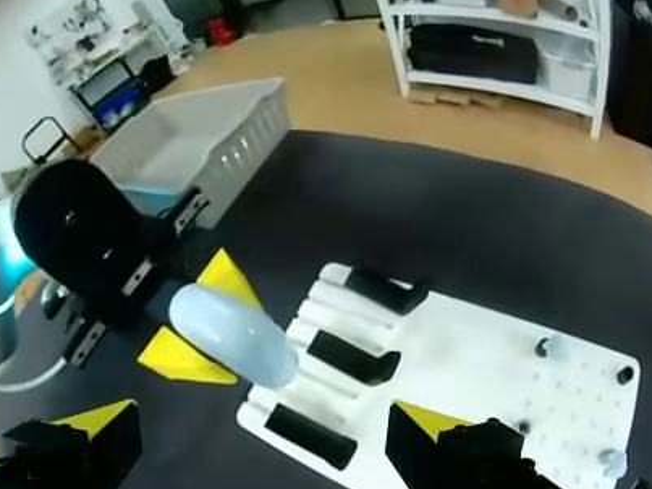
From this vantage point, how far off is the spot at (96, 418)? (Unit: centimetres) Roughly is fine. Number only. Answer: 7
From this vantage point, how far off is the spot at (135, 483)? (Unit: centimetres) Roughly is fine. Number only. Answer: 21
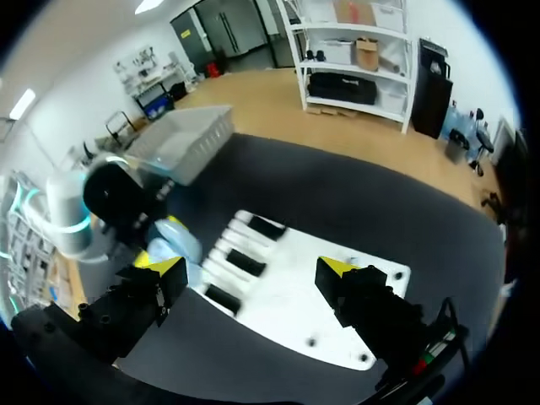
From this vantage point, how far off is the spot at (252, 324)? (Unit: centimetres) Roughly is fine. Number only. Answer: 20
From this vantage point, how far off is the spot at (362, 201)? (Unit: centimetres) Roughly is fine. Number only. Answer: 26
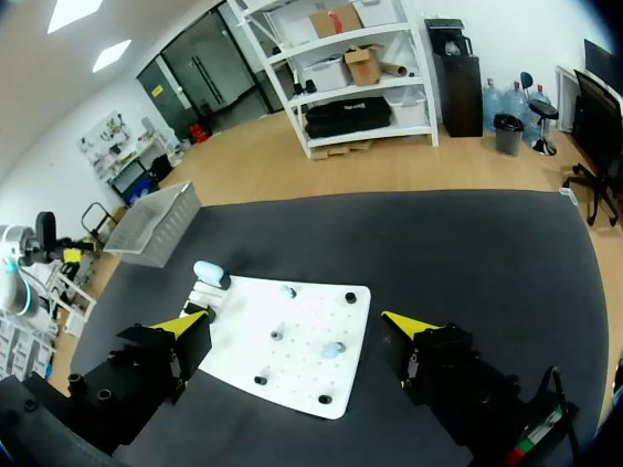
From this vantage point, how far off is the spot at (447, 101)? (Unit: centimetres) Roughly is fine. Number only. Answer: 143
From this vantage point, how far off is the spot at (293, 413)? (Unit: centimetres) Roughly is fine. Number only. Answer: 20
